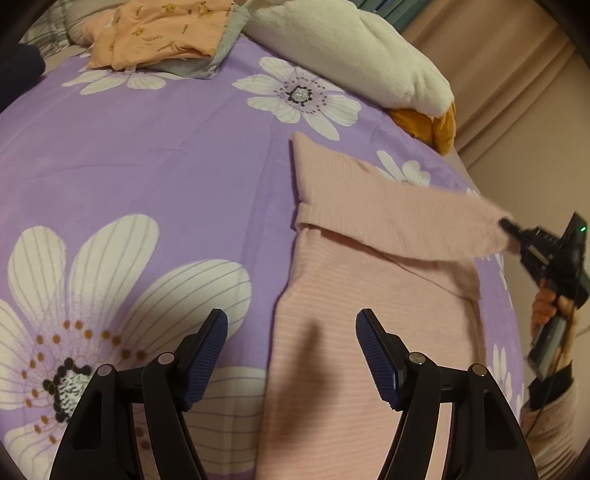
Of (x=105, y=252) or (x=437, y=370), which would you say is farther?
(x=105, y=252)

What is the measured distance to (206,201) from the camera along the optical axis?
0.594 feet

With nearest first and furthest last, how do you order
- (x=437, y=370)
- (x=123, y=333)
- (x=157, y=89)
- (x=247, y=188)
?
(x=437, y=370) → (x=123, y=333) → (x=247, y=188) → (x=157, y=89)

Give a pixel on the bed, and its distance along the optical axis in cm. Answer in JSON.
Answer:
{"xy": [145, 164], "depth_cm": 17.0}

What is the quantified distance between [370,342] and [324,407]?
0.08 metres

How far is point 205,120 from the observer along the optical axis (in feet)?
0.80

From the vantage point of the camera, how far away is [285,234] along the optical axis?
0.20 meters

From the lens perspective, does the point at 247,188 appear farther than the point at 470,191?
No

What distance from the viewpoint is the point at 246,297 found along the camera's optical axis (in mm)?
153

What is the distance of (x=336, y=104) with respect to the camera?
398mm

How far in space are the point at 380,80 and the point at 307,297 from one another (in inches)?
17.35

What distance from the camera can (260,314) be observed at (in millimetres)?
152

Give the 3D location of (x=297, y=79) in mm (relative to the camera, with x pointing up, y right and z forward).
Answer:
(320, 5, 379)

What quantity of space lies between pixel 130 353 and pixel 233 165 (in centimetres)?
19.0

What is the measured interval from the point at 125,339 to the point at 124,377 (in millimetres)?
55

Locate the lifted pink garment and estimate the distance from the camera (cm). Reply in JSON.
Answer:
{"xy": [383, 214], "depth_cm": 27.6}

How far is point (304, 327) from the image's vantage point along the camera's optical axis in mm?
156

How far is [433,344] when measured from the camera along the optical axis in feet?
0.68

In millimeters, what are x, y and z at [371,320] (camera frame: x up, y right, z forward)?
(-37, 36, 99)
